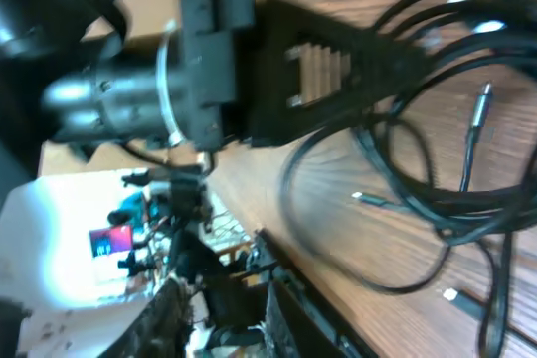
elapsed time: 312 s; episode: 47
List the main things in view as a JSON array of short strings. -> ["black gripper", "coiled black cables", "metal-tipped plugs", "wooden surface", "lit screen", "blurry background equipment"]
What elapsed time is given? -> The elapsed time given is 312 s.
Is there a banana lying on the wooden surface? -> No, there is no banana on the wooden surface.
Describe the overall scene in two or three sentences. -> A black gripper reaches over a wooden surface where black cables with metal-tipped plugs lie in loose coils. The view is tilted, and the background shows a blurry, cluttered room with dark equipment, a bright area and a small lit screen.
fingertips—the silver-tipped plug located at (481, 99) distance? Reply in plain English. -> Straight-line range from the fingertips to the silver-tipped plug located at (481, 99): 23.9 centimeters.
